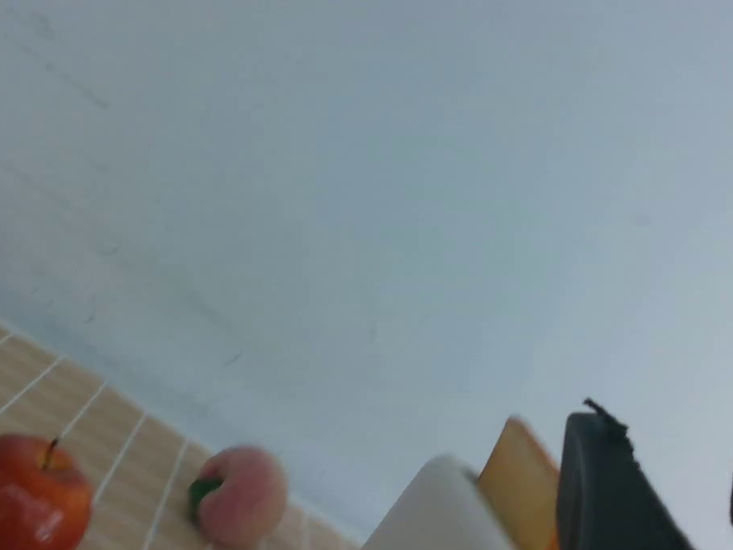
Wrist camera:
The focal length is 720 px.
From this vantage point, how far off is the point at (305, 389)?
a) 304.7 cm b) 32.6 cm c) 144.7 cm d) 68.7 cm
Answer: d
Please determine how far apart the point at (305, 389) and the point at (269, 186) are.
a) 19.5 cm b) 31.7 cm c) 84.2 cm d) 51.7 cm
Answer: a
Let me check the distance from the point at (136, 83) to the point at (414, 307).
a) 30.6 cm b) 46.8 cm c) 19.9 cm d) 13.0 cm
Answer: a
Please tell me the depth of the point at (269, 186) as seen from the camera.
a) 30.1 cm b) 63.4 cm
Answer: b
